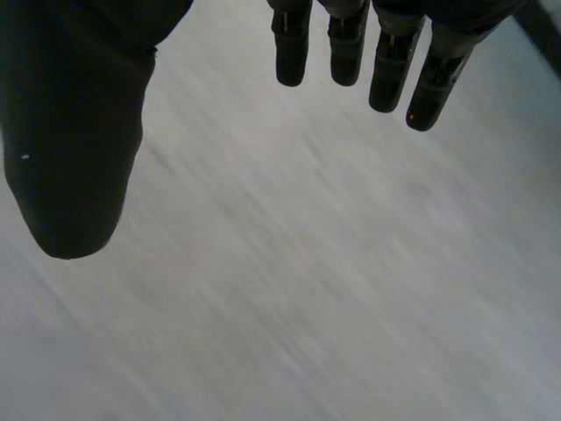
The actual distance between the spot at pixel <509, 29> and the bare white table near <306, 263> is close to 930 mm.
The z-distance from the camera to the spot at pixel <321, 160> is 740 mm.
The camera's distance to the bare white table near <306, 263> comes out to 669 mm.
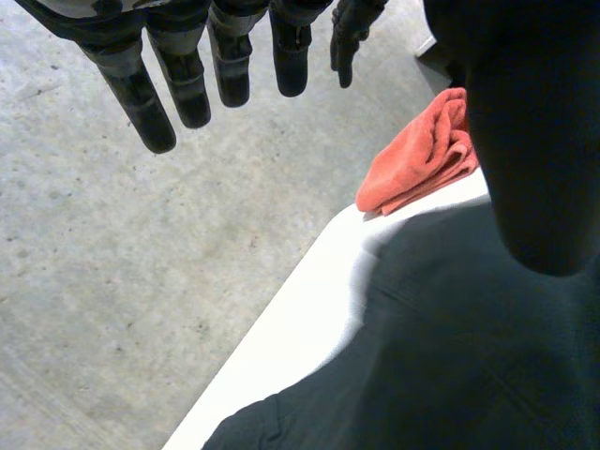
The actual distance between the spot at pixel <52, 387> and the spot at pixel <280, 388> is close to 338 mm.
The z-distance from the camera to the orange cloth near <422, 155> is 530 mm.
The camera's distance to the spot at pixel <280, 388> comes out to 425 mm.
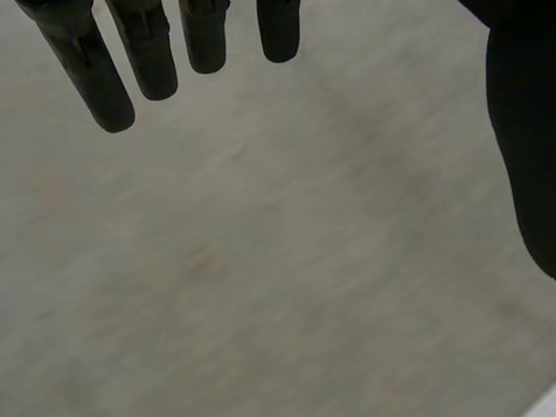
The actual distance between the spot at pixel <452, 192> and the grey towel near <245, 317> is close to 320 mm.
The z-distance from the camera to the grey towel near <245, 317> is 566 mm.
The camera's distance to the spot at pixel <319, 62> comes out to 639 mm.
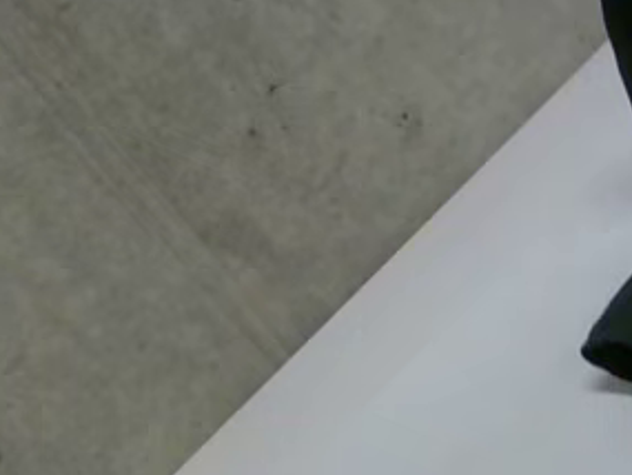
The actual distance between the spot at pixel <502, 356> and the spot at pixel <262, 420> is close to 222 mm.
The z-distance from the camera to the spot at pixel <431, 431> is 430 mm.
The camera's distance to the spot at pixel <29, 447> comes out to 614 mm.
